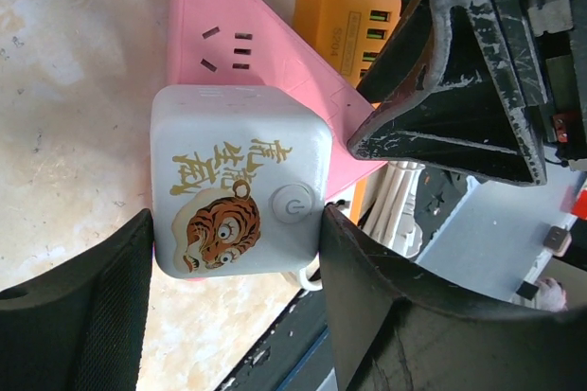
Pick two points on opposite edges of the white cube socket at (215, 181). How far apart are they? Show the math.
Actual size ~ 5.4 cm
Endpoints: (152, 181), (326, 181)
Apparent size = 326 - 152 = 174 px
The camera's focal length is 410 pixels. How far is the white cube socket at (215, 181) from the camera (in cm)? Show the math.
Distance = focal length * actual size / apparent size = 410 * 5.4 / 174 = 12.7 cm
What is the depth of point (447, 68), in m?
0.12
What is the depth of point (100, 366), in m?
0.08
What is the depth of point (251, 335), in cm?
31.2
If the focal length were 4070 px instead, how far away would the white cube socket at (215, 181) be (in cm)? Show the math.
Distance = focal length * actual size / apparent size = 4070 * 5.4 / 174 = 126.3 cm
